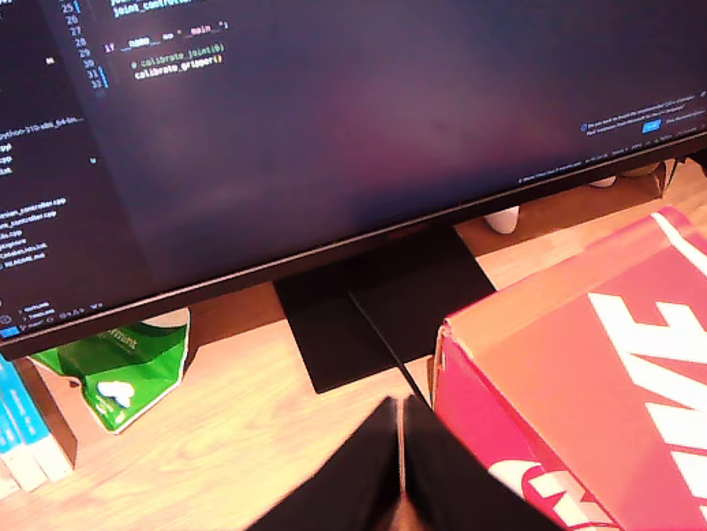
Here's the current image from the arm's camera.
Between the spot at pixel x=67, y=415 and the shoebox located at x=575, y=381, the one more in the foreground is the shoebox located at x=575, y=381.
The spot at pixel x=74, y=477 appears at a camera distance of 46.1 centimeters.
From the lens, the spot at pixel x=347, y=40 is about 35.0 centimeters away.
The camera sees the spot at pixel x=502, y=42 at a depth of 38.4 centimeters.
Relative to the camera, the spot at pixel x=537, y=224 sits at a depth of 61.8 centimeters.
